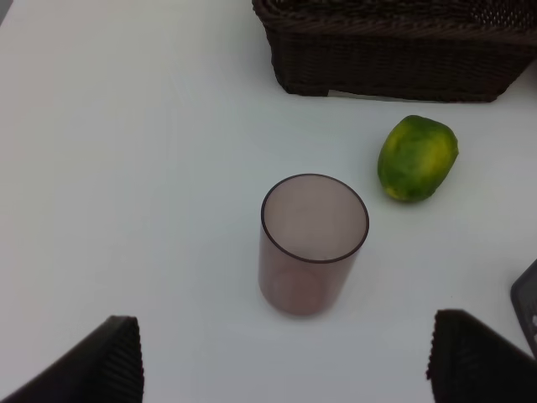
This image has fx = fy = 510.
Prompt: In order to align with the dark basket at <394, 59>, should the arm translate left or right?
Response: right

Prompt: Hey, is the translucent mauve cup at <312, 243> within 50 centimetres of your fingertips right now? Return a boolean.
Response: True

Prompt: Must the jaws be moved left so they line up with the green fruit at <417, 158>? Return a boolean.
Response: False

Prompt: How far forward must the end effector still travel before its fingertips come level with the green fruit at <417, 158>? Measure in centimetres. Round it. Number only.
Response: 31

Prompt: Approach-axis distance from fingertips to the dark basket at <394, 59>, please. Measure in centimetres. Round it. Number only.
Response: 40

